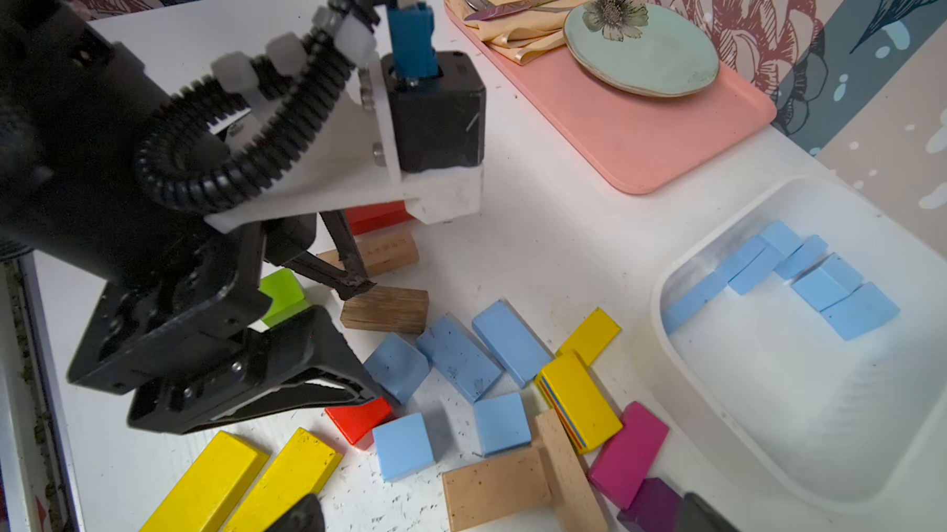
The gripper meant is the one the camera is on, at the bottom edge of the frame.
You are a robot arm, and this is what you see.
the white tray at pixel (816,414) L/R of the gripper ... right
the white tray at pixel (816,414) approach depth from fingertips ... 149 millimeters
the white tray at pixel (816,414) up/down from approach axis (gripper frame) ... down 101 millimeters
